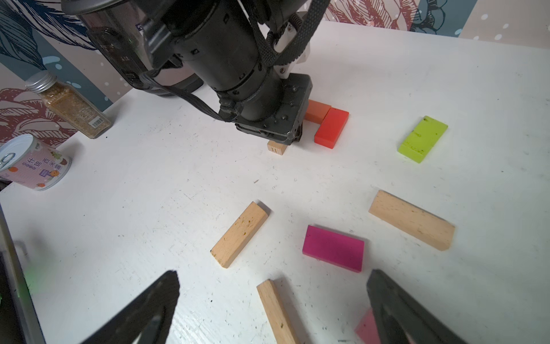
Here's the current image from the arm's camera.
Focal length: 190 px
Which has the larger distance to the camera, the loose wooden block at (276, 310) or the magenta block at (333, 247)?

magenta block

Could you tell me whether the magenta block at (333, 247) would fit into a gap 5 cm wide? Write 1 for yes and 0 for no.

1

